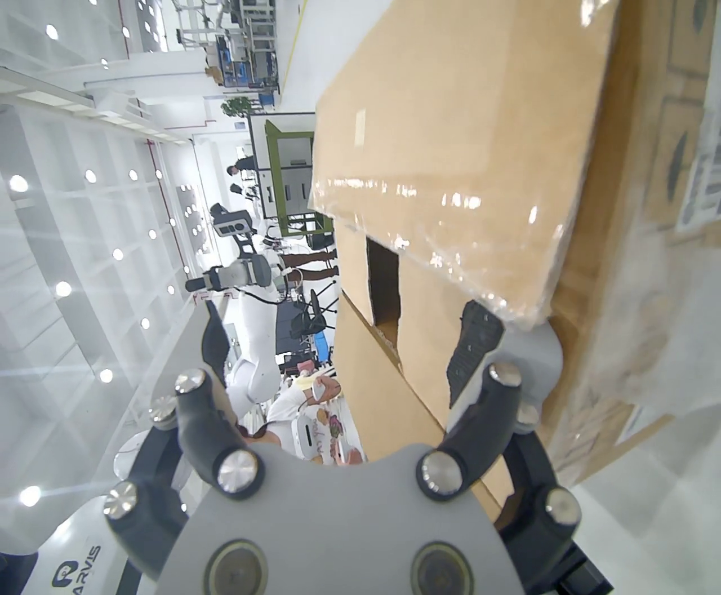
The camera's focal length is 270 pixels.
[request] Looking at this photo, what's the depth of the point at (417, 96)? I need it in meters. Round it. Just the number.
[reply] 0.12
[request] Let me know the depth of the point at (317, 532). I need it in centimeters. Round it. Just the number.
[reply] 5
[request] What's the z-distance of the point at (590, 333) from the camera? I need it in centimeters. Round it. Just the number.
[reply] 8
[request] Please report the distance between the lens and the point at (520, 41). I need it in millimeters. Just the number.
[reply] 71
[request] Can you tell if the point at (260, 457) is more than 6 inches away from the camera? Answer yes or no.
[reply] No.
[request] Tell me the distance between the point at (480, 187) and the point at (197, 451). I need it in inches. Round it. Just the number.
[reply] 4
